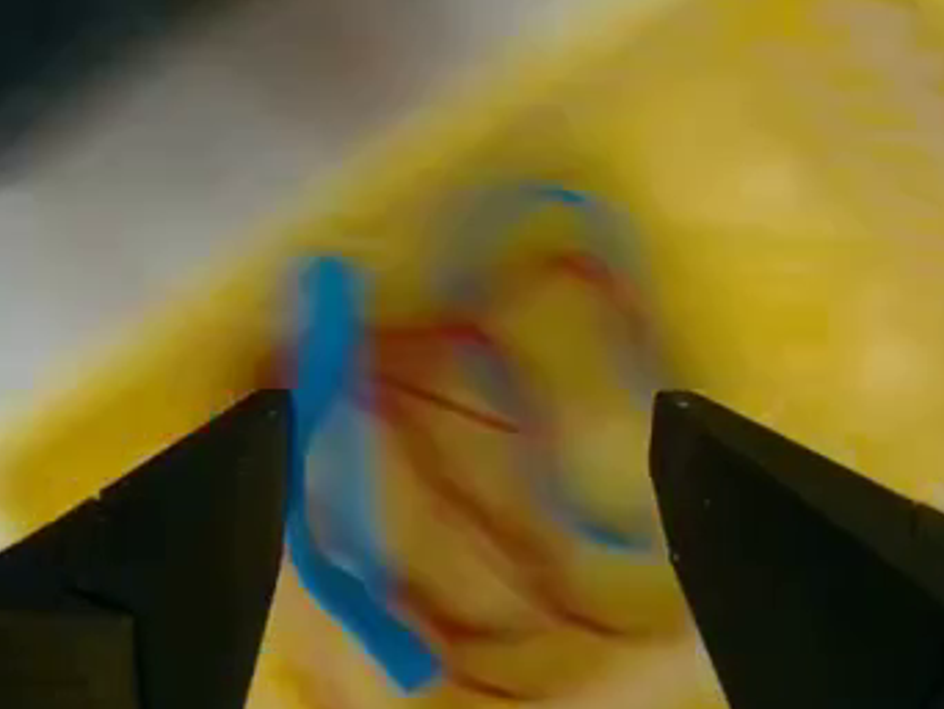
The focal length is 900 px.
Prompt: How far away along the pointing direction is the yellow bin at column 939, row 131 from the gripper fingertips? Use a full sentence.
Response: Along the tool axis, the yellow bin at column 939, row 131 sits beyond the tool tip by 5.8 cm.

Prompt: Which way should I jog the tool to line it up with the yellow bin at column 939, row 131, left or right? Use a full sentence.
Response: The yellow bin at column 939, row 131 lies to the gripper's right.

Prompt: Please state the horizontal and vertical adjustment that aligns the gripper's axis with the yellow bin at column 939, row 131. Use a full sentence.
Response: The alignment correction needed for the yellow bin at column 939, row 131 in the gripper's frame is 8.6 cm right and 2.5 cm up.

